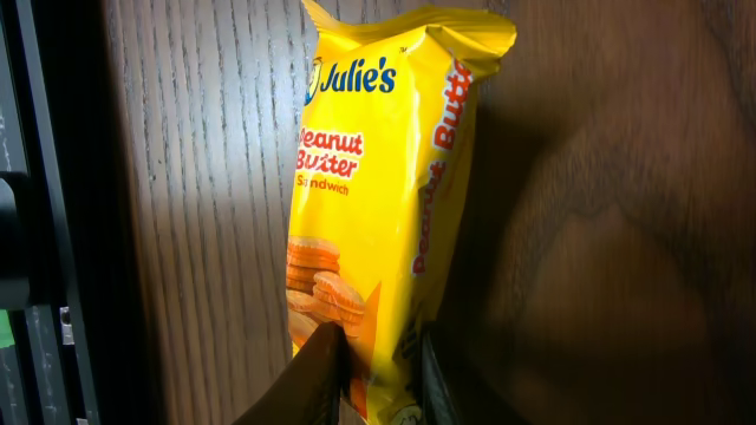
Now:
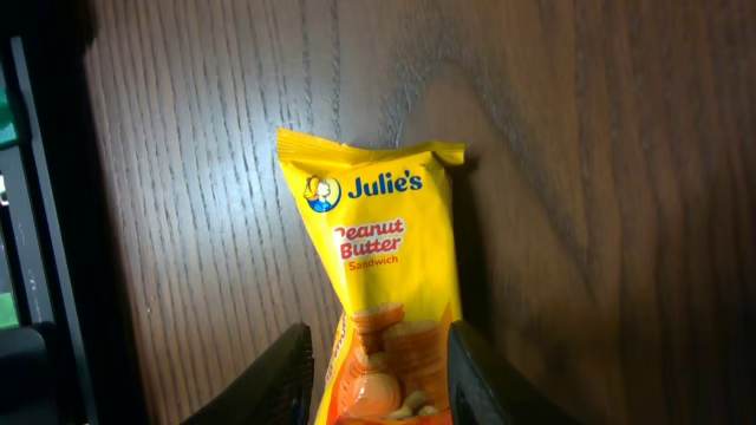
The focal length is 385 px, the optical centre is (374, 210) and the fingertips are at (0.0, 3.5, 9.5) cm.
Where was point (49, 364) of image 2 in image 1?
[20, 229]
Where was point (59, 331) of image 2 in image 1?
[34, 188]
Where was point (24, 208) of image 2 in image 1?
out of view
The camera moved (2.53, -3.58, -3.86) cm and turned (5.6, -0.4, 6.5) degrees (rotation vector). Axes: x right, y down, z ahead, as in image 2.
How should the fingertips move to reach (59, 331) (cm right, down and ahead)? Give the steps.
Same point in image 1: (34, 188)
Lens distortion: small
Corrected for the turn = (34, 188) rotated by (-5.6, 0.4, -6.5) degrees = (39, 264)
Parallax in y = 264 − 331 = -67 px
Pixels from centre = 264 − 210 = 54 px
Depth = (focal length × move down − pixels from centre × move ahead) ÷ parallax = (385 × (-3.58) − 54 × (-3.86)) ÷ (-67) = (-1378.3 − (-208.44)) ÷ (-67) = -1169.86 ÷ (-67) = 17.5 cm
Right of the camera ≈ -14.5 cm
Down from the camera ≈ 5.6 cm
From the fingertips = (right, down, depth) − fingertips = (-14.5, 5.6, 17.5) − (0.0, 3.5, 9.5) = (-14.5, 2.1, 8.0) cm
Between the fingers? no
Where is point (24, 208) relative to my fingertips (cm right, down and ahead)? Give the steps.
Same point in image 1: out of view, so can't triangulate
Estimated depth ≈ 16.8 cm
Right of the camera ≈ -15.5 cm
Down from the camera ≈ -0.1 cm
From the fingertips = (right, down, depth) − fingertips = (-15.5, -0.1, 16.8) − (0.0, 3.5, 9.5) = (-15.5, -3.6, 7.3) cm
Between the fingers? no
